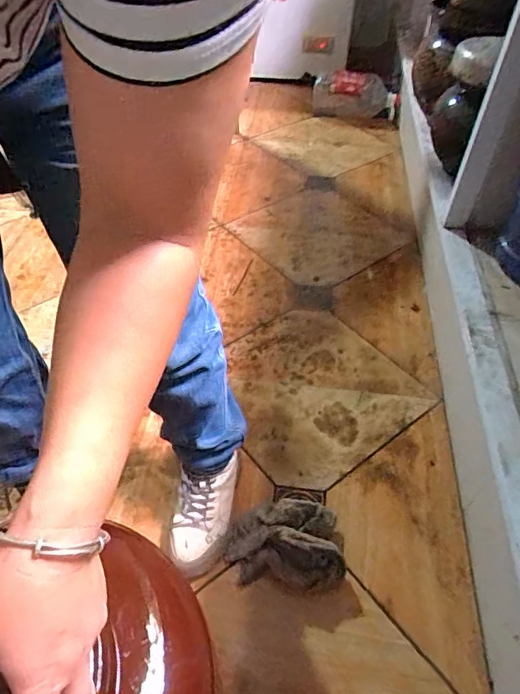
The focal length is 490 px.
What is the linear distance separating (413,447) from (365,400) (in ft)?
0.533

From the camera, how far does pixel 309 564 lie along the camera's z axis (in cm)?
82.5

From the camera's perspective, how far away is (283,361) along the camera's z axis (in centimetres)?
118.9

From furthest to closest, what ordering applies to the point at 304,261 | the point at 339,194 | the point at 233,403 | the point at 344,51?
the point at 344,51
the point at 339,194
the point at 304,261
the point at 233,403

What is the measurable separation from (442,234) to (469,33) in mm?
577

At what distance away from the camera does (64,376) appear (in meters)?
0.291

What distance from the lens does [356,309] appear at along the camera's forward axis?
4.571 ft

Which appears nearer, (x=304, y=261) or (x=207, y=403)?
(x=207, y=403)

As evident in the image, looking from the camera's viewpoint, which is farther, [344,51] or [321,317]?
[344,51]

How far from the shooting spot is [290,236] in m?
1.571

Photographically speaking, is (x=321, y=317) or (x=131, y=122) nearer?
(x=131, y=122)

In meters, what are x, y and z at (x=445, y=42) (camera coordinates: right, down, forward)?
(0.535, -0.881, 1.445)

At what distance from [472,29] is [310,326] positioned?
0.915 meters

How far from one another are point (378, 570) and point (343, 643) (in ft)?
0.463

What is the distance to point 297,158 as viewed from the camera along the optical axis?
2.100 meters

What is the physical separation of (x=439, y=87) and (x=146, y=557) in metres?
1.482

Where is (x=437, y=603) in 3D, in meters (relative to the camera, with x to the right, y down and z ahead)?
(0.310, 0.450, 0.850)

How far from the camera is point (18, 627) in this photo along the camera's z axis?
0.829ft

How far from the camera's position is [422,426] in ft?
3.550

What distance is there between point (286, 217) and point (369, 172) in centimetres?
48.7

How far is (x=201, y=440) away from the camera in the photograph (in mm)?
771

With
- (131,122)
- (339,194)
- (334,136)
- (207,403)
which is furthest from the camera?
(334,136)

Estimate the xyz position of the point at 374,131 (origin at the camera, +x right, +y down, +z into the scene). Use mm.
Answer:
(511, -959, 2209)
